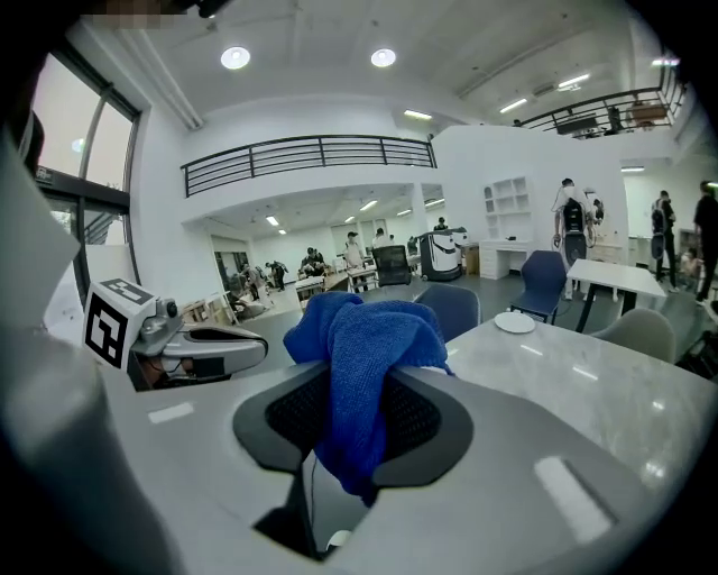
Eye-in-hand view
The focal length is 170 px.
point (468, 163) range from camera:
116 inches
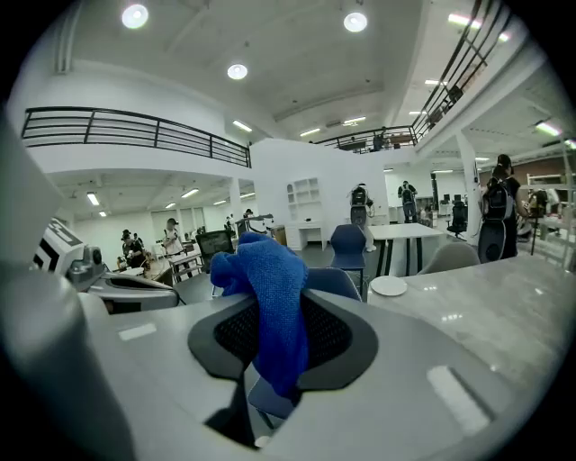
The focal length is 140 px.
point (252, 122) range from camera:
187 inches
